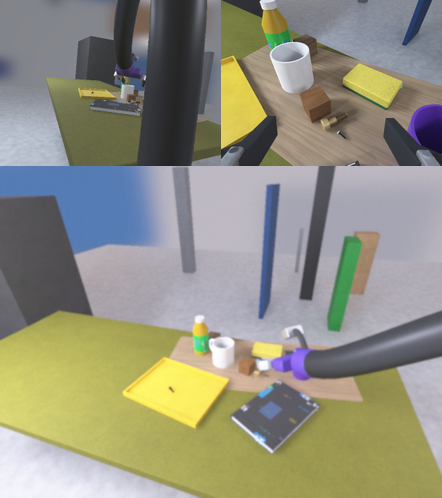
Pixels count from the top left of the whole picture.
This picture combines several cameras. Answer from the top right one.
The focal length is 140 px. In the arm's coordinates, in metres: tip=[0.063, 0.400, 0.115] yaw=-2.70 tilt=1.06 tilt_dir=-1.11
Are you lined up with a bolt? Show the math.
Bolt: at (341, 134)
Spot straight below the gripper: (332, 165)
Error right in the image ≈ 0.014 m
Error up in the image ≈ 0.042 m
Image right, in the arm's axes = (cos(yaw), sin(yaw)) = (cos(-2.70), sin(-2.70)) = (-0.904, -0.427)
Image up, in the arm's axes = (-sin(yaw), cos(yaw)) = (0.427, -0.904)
Move = error right * image right + error up * image up = 0.014 * (-0.904, -0.427) + 0.042 * (0.427, -0.904) = (0.005, -0.044) m
New position = tip + move = (0.063, 0.400) + (0.005, -0.044) = (0.068, 0.356) m
Length of the move = sqrt(0.005^2 + (-0.044)^2) = 0.044 m
Lined up (within 0.02 m)? 0.044 >= 0.02, so no
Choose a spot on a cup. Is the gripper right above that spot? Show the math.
Cup: at (427, 127)
Spot straight below the gripper: (332, 165)
Error right in the image ≈ 0.131 m
Error up in the image ≈ 0.036 m
Image right, in the arm's axes = (cos(yaw), sin(yaw)) = (cos(-2.70), sin(-2.70)) = (-0.904, -0.427)
Image up, in the arm's axes = (-sin(yaw), cos(yaw)) = (0.427, -0.904)
Move = error right * image right + error up * image up = 0.131 * (-0.904, -0.427) + 0.036 * (0.427, -0.904) = (-0.103, -0.088) m
New position = tip + move = (0.063, 0.400) + (-0.103, -0.088) = (-0.040, 0.312) m
Length of the move = sqrt((-0.103)^2 + (-0.088)^2) = 0.135 m
Lined up (within 0.02 m)? 0.135 >= 0.02, so no
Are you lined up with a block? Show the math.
Block: at (316, 103)
Spot straight below the gripper: (332, 165)
Error right in the image ≈ -0.025 m
Error up in the image ≈ 0.077 m
Image right, in the arm's axes = (cos(yaw), sin(yaw)) = (cos(-2.70), sin(-2.70)) = (-0.904, -0.427)
Image up, in the arm's axes = (-sin(yaw), cos(yaw)) = (0.427, -0.904)
Move = error right * image right + error up * image up = -0.025 * (-0.904, -0.427) + 0.077 * (0.427, -0.904) = (0.055, -0.059) m
New position = tip + move = (0.063, 0.400) + (0.055, -0.059) = (0.118, 0.341) m
Length of the move = sqrt(0.055^2 + (-0.059)^2) = 0.081 m
Lined up (within 0.02 m)? 0.081 >= 0.02, so no
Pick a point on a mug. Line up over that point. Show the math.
Mug: at (294, 71)
Spot straight below the gripper: (332, 165)
Error right in the image ≈ -0.069 m
Error up in the image ≈ 0.135 m
Image right, in the arm's axes = (cos(yaw), sin(yaw)) = (cos(-2.70), sin(-2.70)) = (-0.904, -0.427)
Image up, in the arm's axes = (-sin(yaw), cos(yaw)) = (0.427, -0.904)
Move = error right * image right + error up * image up = -0.069 * (-0.904, -0.427) + 0.135 * (0.427, -0.904) = (0.120, -0.093) m
New position = tip + move = (0.063, 0.400) + (0.120, -0.093) = (0.183, 0.307) m
Length of the move = sqrt(0.120^2 + (-0.093)^2) = 0.152 m
Already lined up (within 0.02 m)? 0.152 >= 0.02, so no
